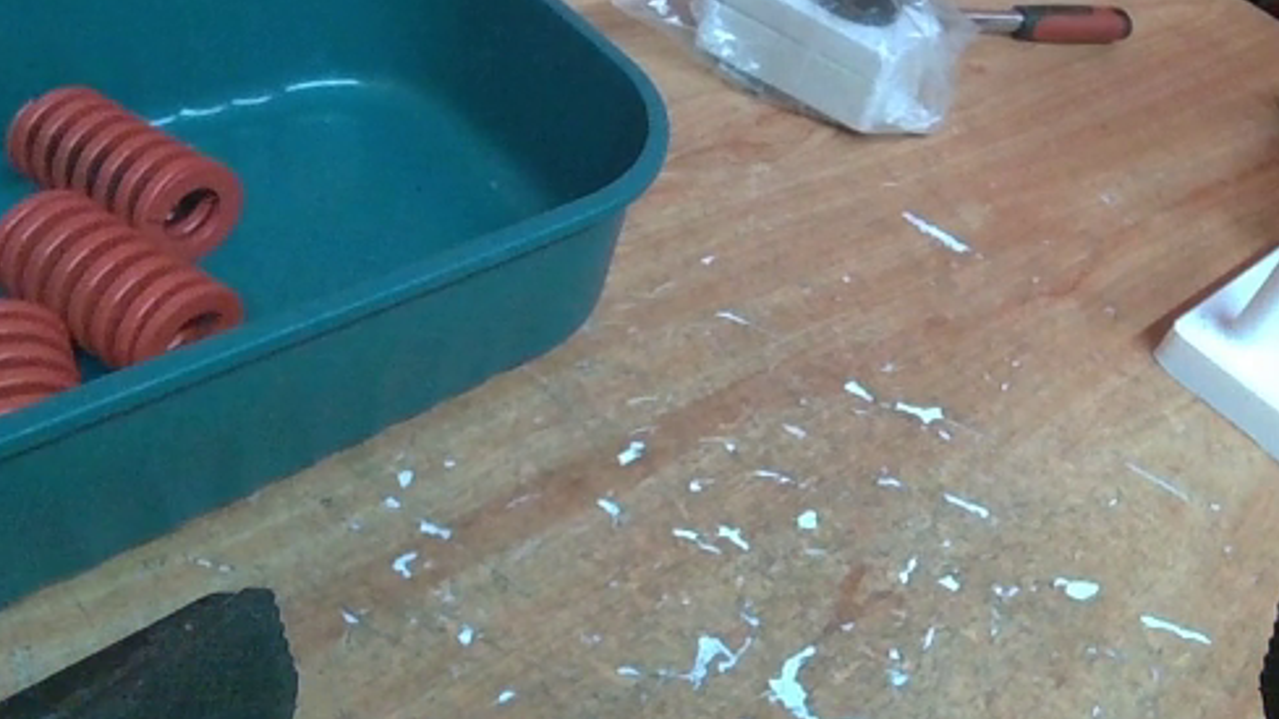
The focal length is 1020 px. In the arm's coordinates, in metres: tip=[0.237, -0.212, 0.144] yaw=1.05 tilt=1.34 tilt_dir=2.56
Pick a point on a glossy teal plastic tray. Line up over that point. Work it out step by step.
Glossy teal plastic tray: pixel (440, 142)
Going straight down, the gripper lands: below the picture
Gap right in the picture: about -0.085 m
Gap up in the picture: about 0.233 m
Picture right, in the arm's axes = (cos(yaw), sin(yaw)) = (cos(1.05), sin(1.05)) = (0.498, 0.867)
Picture up, in the arm's axes = (-sin(yaw), cos(yaw)) = (-0.867, 0.498)
Move = gap right * picture right + gap up * picture up = -0.085 * (0.498, 0.867) + 0.233 * (-0.867, 0.498) = (-0.244, 0.042) m
Target = tip + move = (0.237, -0.212) + (-0.244, 0.042) = (-0.007, -0.170) m
Length of the move = sqrt((-0.244)^2 + 0.042^2) = 0.248 m
Lined up before moving (within 0.02 m)? 0.248 >= 0.02, so no
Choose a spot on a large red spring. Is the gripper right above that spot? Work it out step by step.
Large red spring: pixel (74, 137)
Going straight down, the gripper lands: below the picture
Gap right in the picture: about -0.164 m
Gap up in the picture: about 0.171 m
Picture right, in the arm's axes = (cos(yaw), sin(yaw)) = (cos(1.05), sin(1.05)) = (0.498, 0.867)
Picture up, in the arm's axes = (-sin(yaw), cos(yaw)) = (-0.867, 0.498)
Move = gap right * picture right + gap up * picture up = -0.164 * (0.498, 0.867) + 0.171 * (-0.867, 0.498) = (-0.230, -0.057) m
Target = tip + move = (0.237, -0.212) + (-0.230, -0.057) = (0.007, -0.269) m
Length of the move = sqrt((-0.230)^2 + (-0.057)^2) = 0.237 m
Lined up (within 0.02 m)? 0.237 >= 0.02, so no
